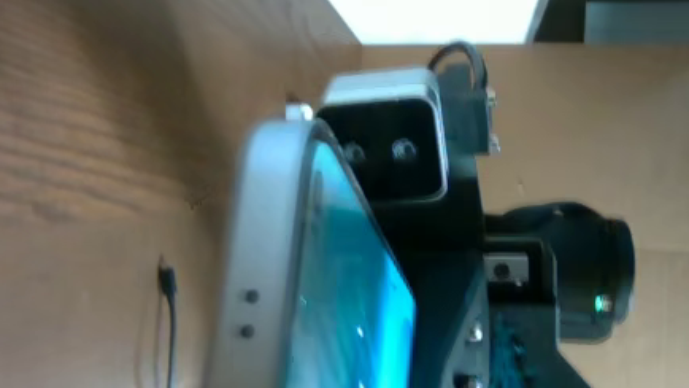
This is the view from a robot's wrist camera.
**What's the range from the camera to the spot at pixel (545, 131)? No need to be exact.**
It's 104 centimeters away.

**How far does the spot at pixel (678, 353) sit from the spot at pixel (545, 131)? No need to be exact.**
approx 51 centimeters

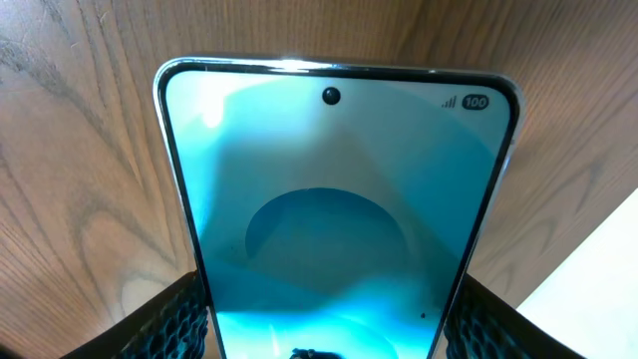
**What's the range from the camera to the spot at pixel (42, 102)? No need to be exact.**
It's 18 centimeters away.

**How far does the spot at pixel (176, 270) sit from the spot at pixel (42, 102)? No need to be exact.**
approx 19 centimeters

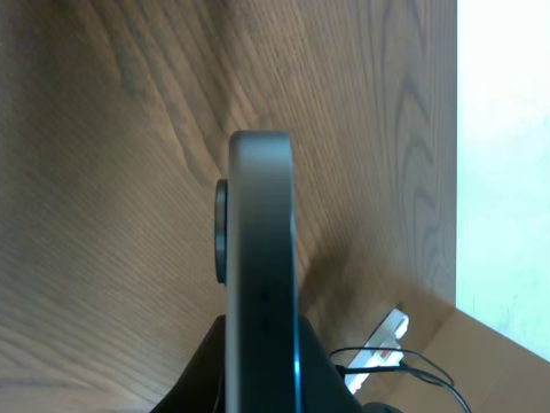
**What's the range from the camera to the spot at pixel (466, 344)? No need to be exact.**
It's 105 centimeters away.

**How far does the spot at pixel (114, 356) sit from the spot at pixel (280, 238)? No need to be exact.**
approx 30 centimeters

